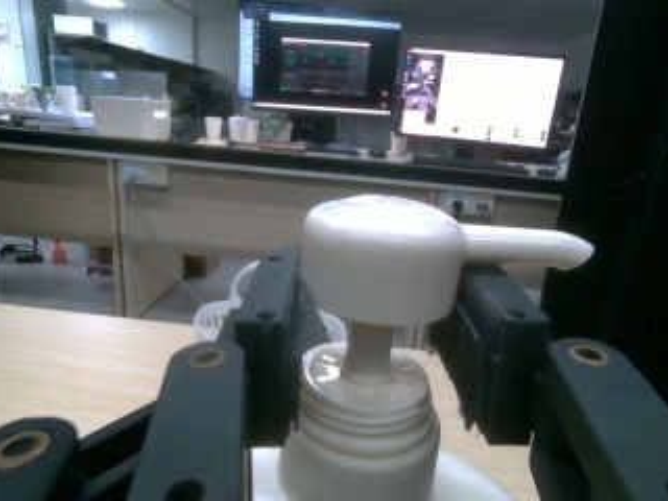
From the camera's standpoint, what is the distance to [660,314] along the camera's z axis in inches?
46.35

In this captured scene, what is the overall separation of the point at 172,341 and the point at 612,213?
3.751 feet

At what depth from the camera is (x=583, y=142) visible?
1.167m

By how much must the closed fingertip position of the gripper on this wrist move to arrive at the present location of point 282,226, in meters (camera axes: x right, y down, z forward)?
(-0.206, -0.099, 1.642)

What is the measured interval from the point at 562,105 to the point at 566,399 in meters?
2.037

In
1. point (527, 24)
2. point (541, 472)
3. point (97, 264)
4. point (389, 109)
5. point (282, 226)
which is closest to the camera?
point (541, 472)

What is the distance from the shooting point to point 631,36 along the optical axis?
1.076 metres

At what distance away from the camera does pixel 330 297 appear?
0.283ft

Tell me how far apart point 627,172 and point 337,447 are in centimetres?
132.9

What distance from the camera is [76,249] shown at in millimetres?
2497

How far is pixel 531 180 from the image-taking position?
116.4 centimetres

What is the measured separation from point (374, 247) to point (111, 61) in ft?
17.280

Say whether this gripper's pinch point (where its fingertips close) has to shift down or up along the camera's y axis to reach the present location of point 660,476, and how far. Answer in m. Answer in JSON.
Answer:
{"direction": "down", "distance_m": 0.018}

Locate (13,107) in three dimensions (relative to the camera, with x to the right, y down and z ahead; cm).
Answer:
(-131.0, -58.5, 183.1)

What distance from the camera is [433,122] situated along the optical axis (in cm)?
182.8

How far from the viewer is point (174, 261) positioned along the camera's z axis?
6.351 feet

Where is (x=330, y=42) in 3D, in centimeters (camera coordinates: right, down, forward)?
(-1.3, -85.6, 186.4)

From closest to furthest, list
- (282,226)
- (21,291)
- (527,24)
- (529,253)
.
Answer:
(529,253) < (282,226) < (21,291) < (527,24)

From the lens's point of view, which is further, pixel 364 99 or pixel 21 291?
pixel 21 291

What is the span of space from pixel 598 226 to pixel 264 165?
0.904m

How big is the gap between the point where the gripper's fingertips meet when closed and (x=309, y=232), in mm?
28

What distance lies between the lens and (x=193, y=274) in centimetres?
233.4

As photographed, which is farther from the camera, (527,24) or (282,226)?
(527,24)

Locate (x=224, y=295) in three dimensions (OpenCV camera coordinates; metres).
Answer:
(-0.524, 0.214, 2.165)

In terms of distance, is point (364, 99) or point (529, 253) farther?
point (364, 99)

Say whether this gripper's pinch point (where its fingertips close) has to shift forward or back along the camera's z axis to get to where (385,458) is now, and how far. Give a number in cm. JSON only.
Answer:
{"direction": "back", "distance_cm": 2.8}

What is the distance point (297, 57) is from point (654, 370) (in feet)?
5.448
